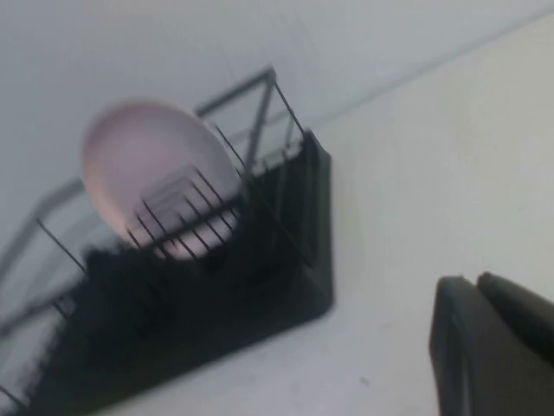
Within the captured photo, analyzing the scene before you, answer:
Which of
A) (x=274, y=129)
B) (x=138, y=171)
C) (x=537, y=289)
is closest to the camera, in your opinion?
(x=537, y=289)

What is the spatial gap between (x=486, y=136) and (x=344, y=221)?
15.6 centimetres

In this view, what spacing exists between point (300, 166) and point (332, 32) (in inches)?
9.05

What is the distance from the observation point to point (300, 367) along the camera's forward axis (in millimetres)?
405

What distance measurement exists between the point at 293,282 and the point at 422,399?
5.57 inches

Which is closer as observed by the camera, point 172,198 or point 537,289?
point 537,289

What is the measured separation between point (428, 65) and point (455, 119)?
0.617ft

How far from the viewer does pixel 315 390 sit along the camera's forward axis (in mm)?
379

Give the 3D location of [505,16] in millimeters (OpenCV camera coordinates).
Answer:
(300, -251, 672)

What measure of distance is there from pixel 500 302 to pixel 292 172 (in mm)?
486

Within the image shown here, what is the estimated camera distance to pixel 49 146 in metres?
0.831

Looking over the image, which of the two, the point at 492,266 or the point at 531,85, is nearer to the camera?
the point at 492,266

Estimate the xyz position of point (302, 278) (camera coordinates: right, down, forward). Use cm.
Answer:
(2.6, 5.3, 42.6)

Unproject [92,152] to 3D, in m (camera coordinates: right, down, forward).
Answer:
(-0.206, -0.071, 0.610)

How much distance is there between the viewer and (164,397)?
468mm

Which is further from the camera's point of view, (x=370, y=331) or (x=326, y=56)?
(x=326, y=56)

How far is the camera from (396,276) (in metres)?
0.418

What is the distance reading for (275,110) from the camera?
785mm

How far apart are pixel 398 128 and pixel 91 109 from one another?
1.493ft

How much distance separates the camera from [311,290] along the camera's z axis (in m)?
0.431

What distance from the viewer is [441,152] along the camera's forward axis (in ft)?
1.719

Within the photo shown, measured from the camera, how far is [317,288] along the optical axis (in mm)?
431

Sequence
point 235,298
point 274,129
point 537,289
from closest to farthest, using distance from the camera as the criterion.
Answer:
point 537,289 < point 235,298 < point 274,129
